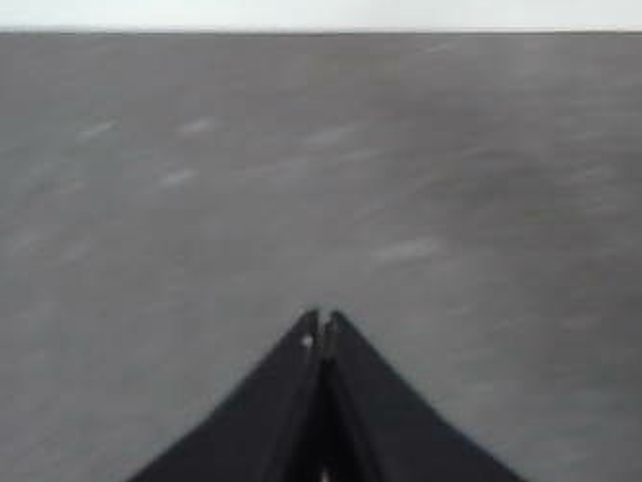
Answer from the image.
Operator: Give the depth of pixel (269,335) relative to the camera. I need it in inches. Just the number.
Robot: 15.6
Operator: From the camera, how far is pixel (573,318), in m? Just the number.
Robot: 0.425
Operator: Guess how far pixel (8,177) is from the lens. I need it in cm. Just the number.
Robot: 49.9
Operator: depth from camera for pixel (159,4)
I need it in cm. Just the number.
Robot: 70.4
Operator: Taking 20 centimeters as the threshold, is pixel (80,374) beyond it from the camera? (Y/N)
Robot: Y
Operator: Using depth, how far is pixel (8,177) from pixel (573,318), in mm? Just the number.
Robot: 315
